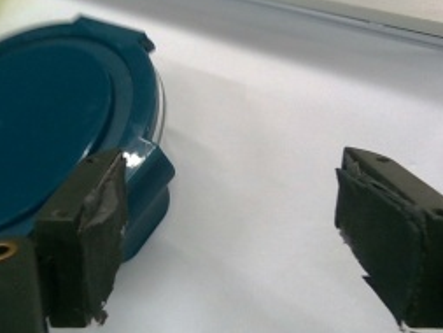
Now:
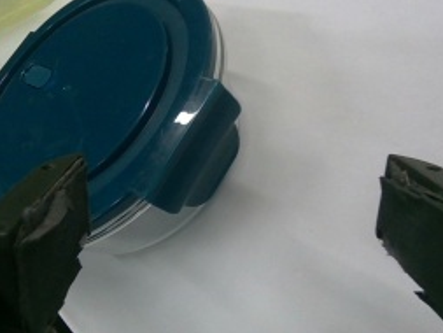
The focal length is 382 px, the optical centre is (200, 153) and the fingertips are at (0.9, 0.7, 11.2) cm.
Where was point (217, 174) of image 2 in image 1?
[145, 233]
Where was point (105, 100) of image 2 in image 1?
[39, 143]
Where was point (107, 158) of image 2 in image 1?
[33, 205]
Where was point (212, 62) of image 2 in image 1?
[153, 123]
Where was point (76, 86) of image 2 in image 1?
[8, 123]
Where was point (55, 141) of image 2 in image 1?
out of view
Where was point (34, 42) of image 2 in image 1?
out of view
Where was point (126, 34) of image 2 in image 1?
[71, 79]
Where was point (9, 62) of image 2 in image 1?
out of view
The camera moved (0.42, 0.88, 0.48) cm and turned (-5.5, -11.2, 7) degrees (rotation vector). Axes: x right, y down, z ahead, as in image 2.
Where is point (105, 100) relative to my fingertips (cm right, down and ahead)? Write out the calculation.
Match in image 1: (39, 143)
Lens distortion: small
With the camera's turn undone = (39, 143) rotated by (5.5, 11.2, -7) degrees = (118, 122)
Shift in y = 122 - 100 = 22 px
Pixels from centre = 122 - 153 = -31 px
Depth = (focal length * move down - pixels from centre * move ahead) / shift = (382 * 0.88 - (-31) * 0.48) / 22 = (336.16 - (-14.88)) / 22 = 351.04 / 22 = 16.0 cm
Right of the camera = (x - centre x) * depth / focal length = (105 - 200) * 16.0 / 382 = -4.0 cm
Down from the camera = (y - centre y) * depth / focal length = (100 - 153) * 16.0 / 382 = -2.2 cm
From the fingertips = (right, down, depth) - fingertips = (-4.0, -2.2, 16.0) - (0.9, 0.7, 11.2) = (-4.9, -2.9, 4.8) cm
Between the fingers? no
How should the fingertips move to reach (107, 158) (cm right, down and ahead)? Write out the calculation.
Match in image 1: (33, 205)
Lens distortion: small
With the camera's turn undone = (33, 205) rotated by (5.5, 11.2, -7) degrees = (122, 180)
Shift in y = 180 - 158 = 22 px
Pixels from centre = 180 - 153 = 27 px
Depth = (focal length * move down - pixels from centre * move ahead) / shift = (382 * 0.88 - 27 * 0.48) / 22 = (336.16 - 12.96) / 22 = 323.2 / 22 = 14.7 cm
Right of the camera = (x - centre x) * depth / focal length = (107 - 200) * 14.7 / 382 = -3.6 cm
Down from the camera = (y - centre y) * depth / focal length = (158 - 153) * 14.7 / 382 = 0.2 cm
From the fingertips = (right, down, depth) - fingertips = (-3.6, 0.2, 14.7) - (0.9, 0.7, 11.2) = (-4.5, -0.5, 3.5) cm
Between the fingers? no
